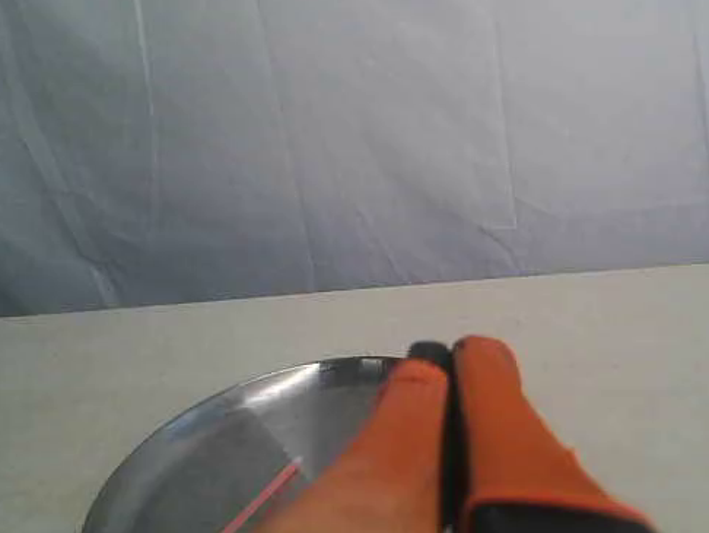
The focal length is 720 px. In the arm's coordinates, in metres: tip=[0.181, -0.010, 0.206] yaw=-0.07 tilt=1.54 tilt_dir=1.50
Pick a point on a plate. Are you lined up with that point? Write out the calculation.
Plate: pixel (181, 457)
Going straight down, the gripper lands: below the image
Offset right in the image ≈ -0.212 m
Offset up in the image ≈ 0.296 m
Image right, in the arm's axes = (cos(yaw), sin(yaw)) = (cos(-0.07), sin(-0.07)) = (0.998, -0.070)
Image up, in the arm's axes = (-sin(yaw), cos(yaw)) = (0.070, 0.998)
Move = offset right * image right + offset up * image up = -0.212 * (0.998, -0.070) + 0.296 * (0.070, 0.998) = (-0.191, 0.310) m
New position = tip + move = (0.181, -0.010) + (-0.191, 0.310) = (-0.010, 0.300) m
Length of the move = sqrt((-0.191)^2 + 0.310^2) = 0.364 m
Lined up (within 0.02 m)? 0.364 >= 0.02, so no
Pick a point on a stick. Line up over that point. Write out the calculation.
Stick: pixel (247, 514)
Going straight down, the gripper lands: below the image
Offset right in the image ≈ -0.152 m
Offset up in the image ≈ 0.237 m
Image right, in the arm's axes = (cos(yaw), sin(yaw)) = (cos(-0.07), sin(-0.07)) = (0.998, -0.070)
Image up, in the arm's axes = (-sin(yaw), cos(yaw)) = (0.070, 0.998)
Move = offset right * image right + offset up * image up = -0.152 * (0.998, -0.070) + 0.237 * (0.070, 0.998) = (-0.135, 0.247) m
New position = tip + move = (0.181, -0.010) + (-0.135, 0.247) = (0.046, 0.237) m
Length of the move = sqrt((-0.135)^2 + 0.247^2) = 0.281 m
Already lined up (within 0.02 m)? 0.281 >= 0.02, so no
